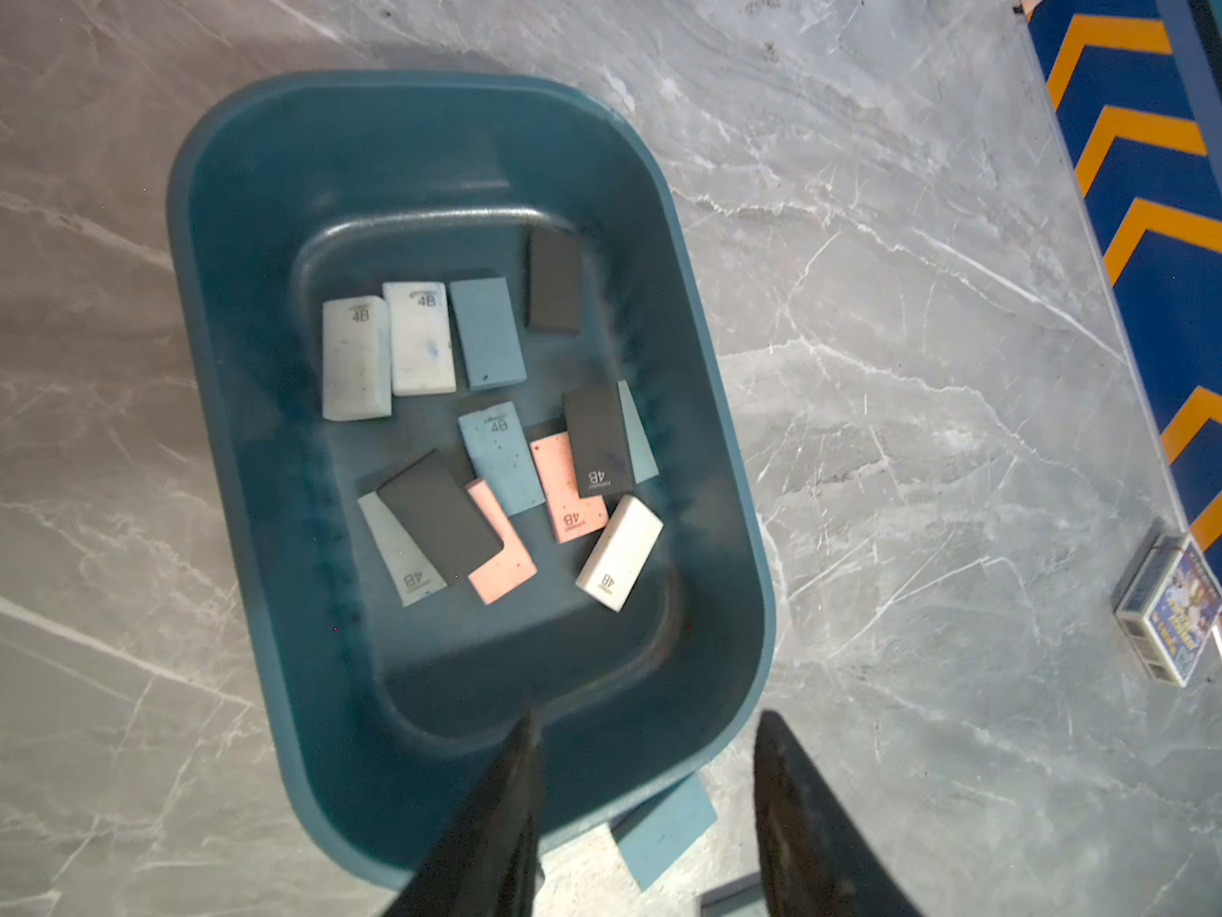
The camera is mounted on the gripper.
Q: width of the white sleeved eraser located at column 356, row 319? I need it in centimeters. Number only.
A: 2.6
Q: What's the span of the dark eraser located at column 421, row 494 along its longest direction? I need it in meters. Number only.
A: 0.044
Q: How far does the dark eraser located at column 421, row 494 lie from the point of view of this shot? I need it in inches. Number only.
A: 7.5
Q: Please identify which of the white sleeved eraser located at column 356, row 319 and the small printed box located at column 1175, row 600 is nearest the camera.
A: white sleeved eraser
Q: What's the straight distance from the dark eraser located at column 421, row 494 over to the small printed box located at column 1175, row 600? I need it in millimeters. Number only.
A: 504
